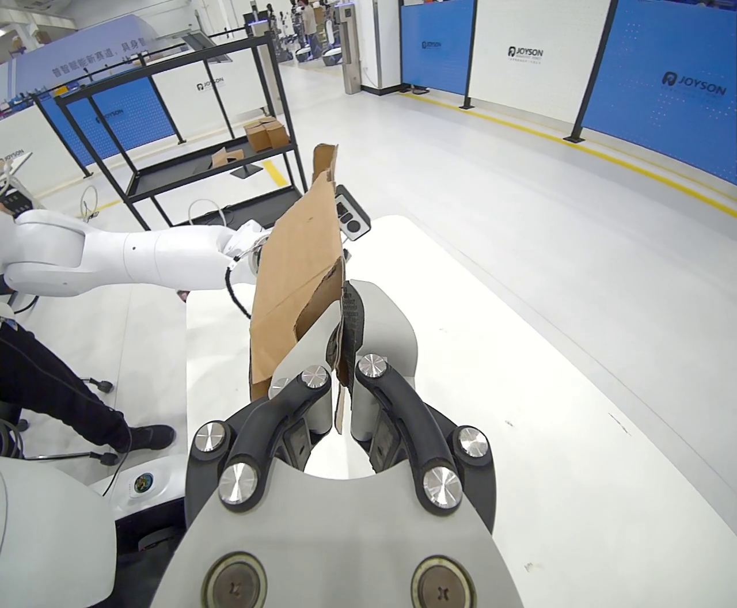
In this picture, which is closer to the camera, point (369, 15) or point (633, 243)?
point (633, 243)

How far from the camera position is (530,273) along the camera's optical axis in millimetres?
1338

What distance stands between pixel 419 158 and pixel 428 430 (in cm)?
260.9

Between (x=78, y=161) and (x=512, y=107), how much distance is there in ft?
15.070

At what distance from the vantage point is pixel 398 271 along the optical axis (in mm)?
613

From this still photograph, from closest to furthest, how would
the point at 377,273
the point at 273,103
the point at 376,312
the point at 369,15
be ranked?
the point at 376,312, the point at 377,273, the point at 369,15, the point at 273,103

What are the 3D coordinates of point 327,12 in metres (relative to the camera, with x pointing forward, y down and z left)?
(3.763, -4.090, 0.355)

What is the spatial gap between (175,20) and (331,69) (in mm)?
2239

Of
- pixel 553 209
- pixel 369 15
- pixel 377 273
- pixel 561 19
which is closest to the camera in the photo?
pixel 377 273

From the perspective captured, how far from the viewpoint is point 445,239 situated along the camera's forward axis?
159.5 cm

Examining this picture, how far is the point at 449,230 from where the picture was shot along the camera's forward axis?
5.397 ft

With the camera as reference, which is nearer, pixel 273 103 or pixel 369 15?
pixel 369 15

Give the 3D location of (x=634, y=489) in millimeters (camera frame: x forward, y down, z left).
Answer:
(298, 238, -347)

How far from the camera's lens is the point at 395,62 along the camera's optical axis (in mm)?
3384

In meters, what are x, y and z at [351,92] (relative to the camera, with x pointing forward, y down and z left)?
(3.863, -2.896, 0.020)

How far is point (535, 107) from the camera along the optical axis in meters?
2.369

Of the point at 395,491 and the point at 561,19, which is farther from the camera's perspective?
the point at 561,19

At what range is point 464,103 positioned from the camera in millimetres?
2930

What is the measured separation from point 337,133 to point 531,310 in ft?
8.946

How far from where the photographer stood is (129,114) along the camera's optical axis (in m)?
2.922

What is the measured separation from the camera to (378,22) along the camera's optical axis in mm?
3041

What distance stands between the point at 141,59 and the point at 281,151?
3.260m

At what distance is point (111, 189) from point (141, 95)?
46.49 inches
